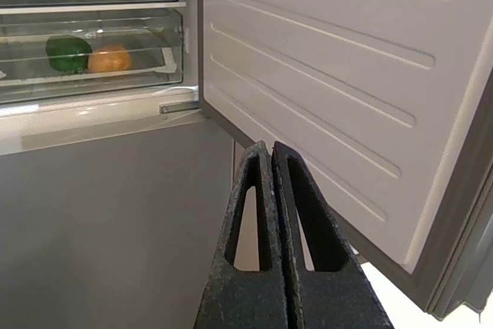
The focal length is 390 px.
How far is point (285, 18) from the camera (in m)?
0.467
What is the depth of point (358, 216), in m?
0.425
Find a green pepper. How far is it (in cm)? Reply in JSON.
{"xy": [68, 50], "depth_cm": 71.2}
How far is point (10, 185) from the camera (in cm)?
66.5
